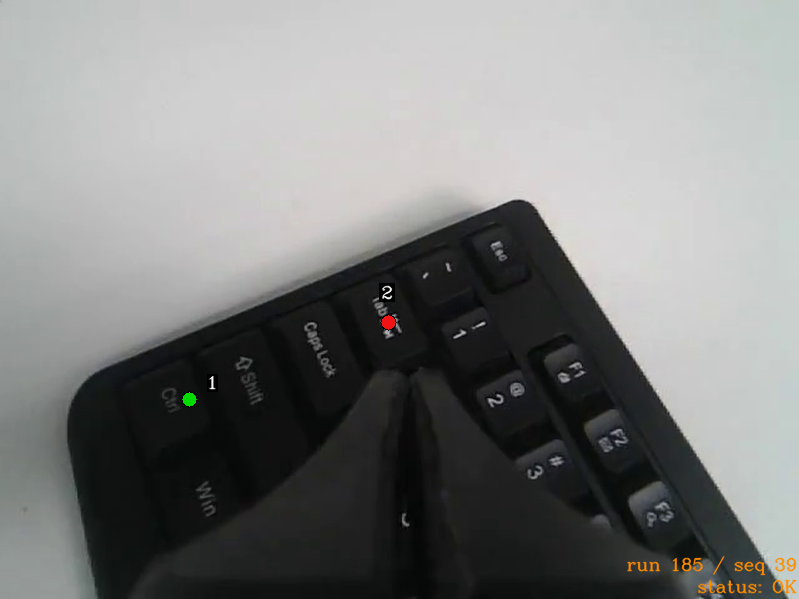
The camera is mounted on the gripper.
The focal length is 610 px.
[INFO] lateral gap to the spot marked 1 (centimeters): 5 to the left
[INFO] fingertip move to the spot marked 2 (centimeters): 0 to the left; 0 up; 5 forward
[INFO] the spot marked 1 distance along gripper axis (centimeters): 3
